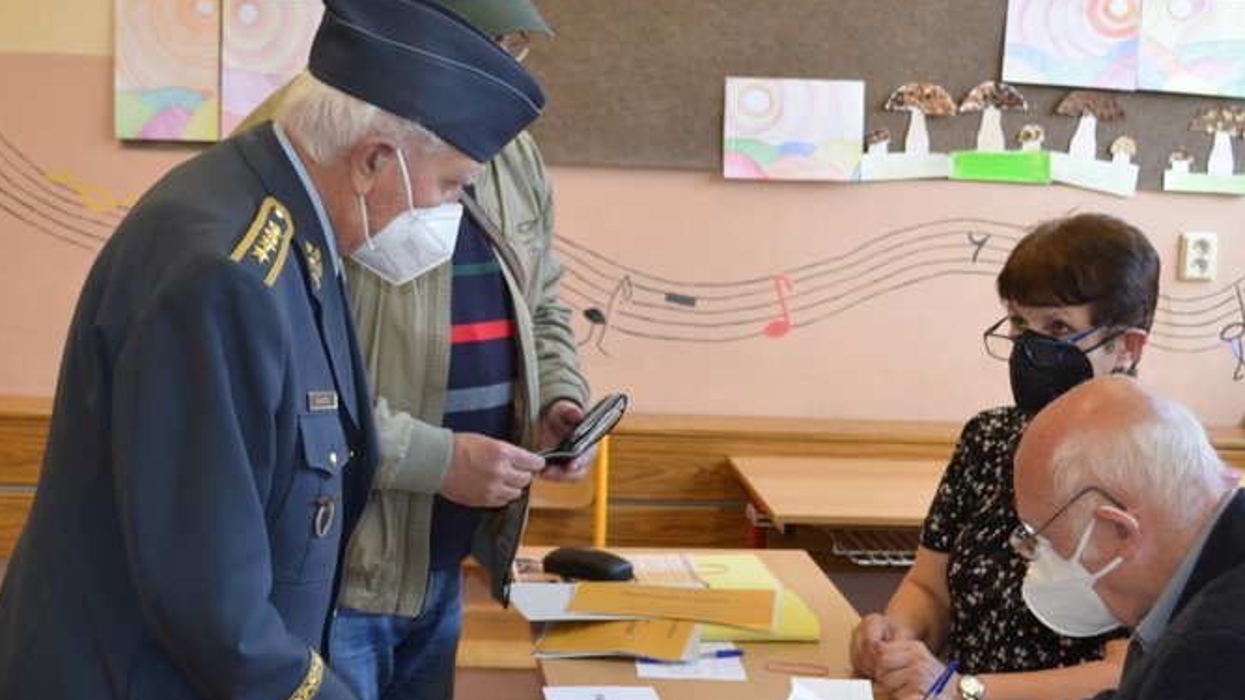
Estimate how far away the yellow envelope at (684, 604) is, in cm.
252.5
